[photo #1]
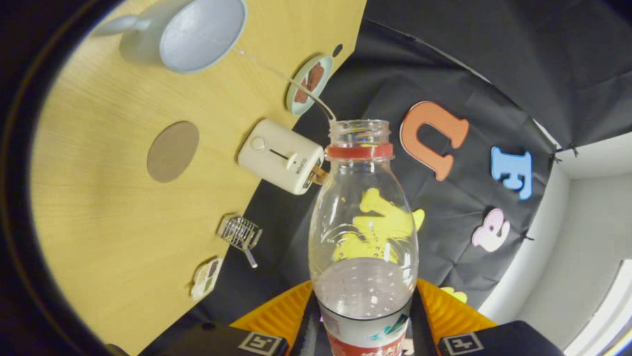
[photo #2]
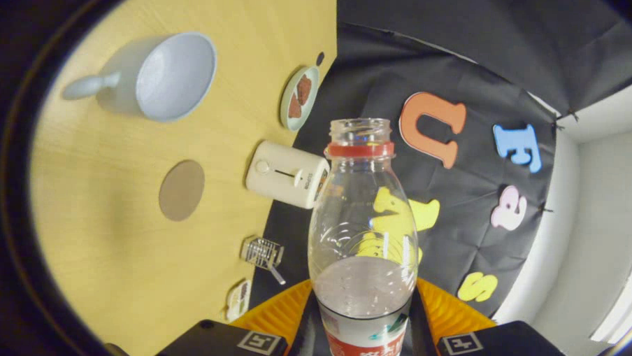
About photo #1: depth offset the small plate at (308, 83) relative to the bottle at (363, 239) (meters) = 0.482
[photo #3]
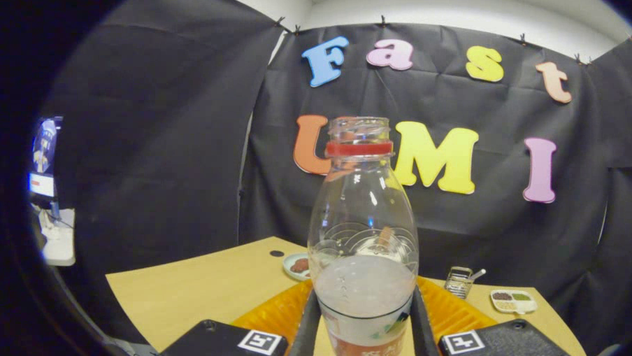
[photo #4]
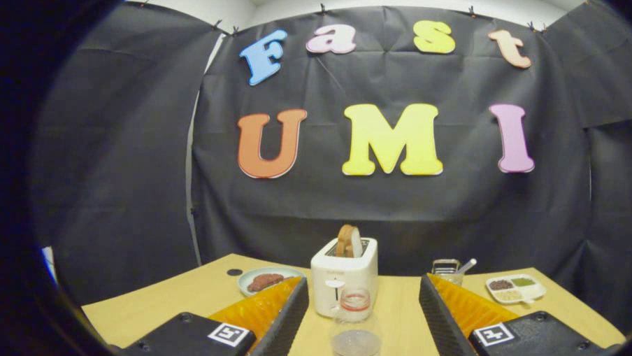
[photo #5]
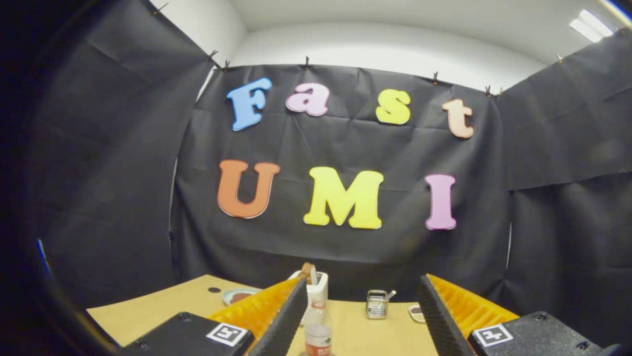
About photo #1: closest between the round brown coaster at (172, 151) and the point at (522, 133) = round brown coaster at (172, 151)
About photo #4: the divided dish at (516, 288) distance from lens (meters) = 0.337
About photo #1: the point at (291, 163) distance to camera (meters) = 0.460
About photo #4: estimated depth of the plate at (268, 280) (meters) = 0.589
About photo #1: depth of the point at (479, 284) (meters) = 0.896
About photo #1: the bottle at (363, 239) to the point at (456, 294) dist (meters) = 1.251
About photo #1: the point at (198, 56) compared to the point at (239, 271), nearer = point at (198, 56)
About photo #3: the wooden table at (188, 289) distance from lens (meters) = 0.494
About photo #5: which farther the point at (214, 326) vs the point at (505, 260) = point at (505, 260)
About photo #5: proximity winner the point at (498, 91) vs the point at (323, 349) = point at (323, 349)
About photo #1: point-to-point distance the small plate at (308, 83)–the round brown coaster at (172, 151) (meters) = 0.418
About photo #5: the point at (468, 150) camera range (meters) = 0.990
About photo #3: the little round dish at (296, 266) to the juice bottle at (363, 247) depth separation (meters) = 0.615
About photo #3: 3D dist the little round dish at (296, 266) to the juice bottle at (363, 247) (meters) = 0.689
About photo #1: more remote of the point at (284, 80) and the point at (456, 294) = point at (456, 294)
